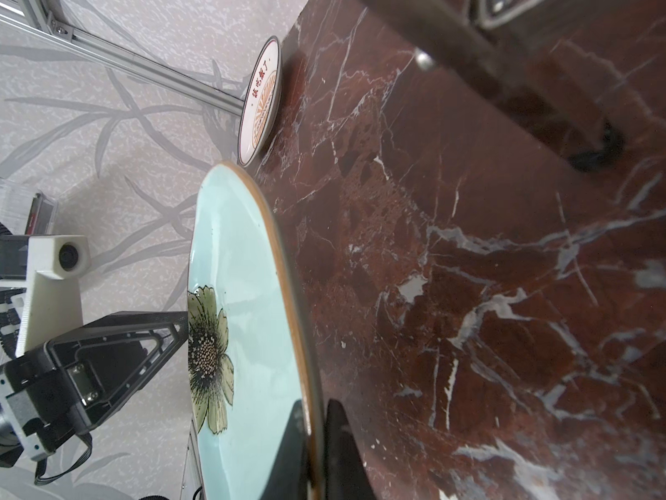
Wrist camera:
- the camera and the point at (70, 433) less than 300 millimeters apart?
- Yep
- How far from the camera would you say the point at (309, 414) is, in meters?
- 0.072 meters
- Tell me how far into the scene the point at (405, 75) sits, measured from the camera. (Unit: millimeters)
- 211 millimeters
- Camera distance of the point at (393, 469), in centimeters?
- 16.8 centimeters
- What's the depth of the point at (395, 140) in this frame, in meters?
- 0.210 meters
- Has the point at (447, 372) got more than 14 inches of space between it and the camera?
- Nope
